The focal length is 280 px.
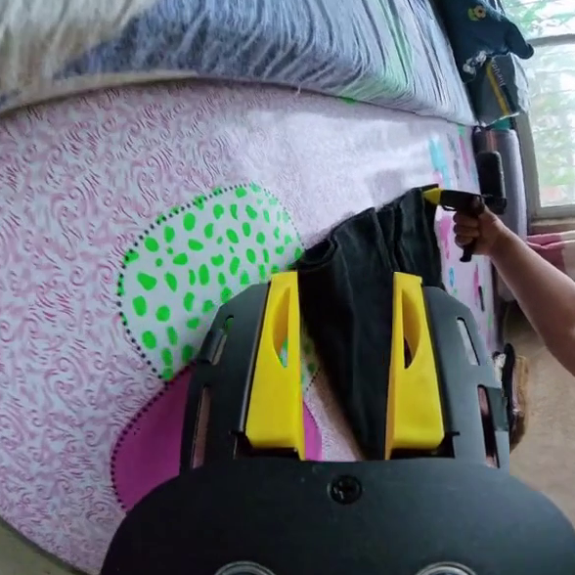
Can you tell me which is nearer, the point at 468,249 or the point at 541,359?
the point at 468,249

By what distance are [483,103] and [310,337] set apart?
1314 mm

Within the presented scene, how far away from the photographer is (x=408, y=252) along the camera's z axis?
340mm

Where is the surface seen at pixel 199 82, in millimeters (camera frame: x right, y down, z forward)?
(-62, -125, 143)

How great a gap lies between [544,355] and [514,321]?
406mm

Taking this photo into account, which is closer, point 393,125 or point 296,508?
point 296,508

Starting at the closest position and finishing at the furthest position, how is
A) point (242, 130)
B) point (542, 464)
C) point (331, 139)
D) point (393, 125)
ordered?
point (242, 130)
point (331, 139)
point (393, 125)
point (542, 464)

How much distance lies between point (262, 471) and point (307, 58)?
0.672 ft

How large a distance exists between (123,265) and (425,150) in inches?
21.60

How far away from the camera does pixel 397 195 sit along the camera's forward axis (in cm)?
34.5

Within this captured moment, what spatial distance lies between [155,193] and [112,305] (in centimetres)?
5.9

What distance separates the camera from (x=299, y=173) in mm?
208

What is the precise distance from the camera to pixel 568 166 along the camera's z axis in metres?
1.24

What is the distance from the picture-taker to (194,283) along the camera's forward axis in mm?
149

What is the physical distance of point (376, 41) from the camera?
19.2cm

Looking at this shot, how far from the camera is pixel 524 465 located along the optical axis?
0.82 metres

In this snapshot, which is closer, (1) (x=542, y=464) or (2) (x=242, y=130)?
(2) (x=242, y=130)

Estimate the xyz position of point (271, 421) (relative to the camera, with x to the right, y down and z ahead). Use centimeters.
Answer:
(-0.6, 3.6, 7.0)

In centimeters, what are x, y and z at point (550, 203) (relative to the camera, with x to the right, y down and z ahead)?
(197.4, -65.6, 139.1)

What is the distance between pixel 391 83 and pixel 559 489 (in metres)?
1.61

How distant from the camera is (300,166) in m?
0.21

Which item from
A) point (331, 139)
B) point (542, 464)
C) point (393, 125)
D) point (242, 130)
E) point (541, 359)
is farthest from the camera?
point (541, 359)

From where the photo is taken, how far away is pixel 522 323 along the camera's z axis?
148.9 centimetres
